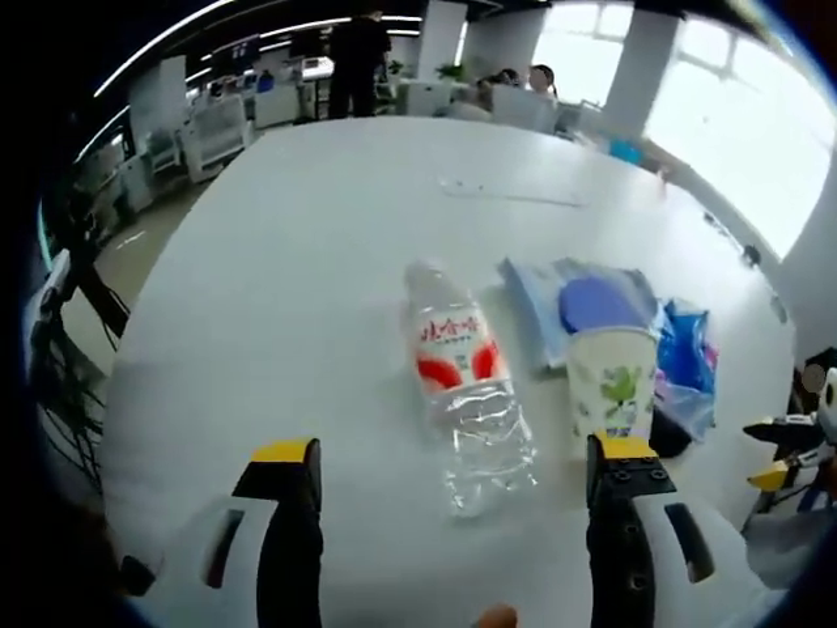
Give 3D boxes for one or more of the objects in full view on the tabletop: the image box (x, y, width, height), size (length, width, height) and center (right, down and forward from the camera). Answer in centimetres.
clear plastic bottle: [405, 262, 131, 255]; [16.2, 5.3, 5.7]; [2.0, 4.0, 16.3] cm

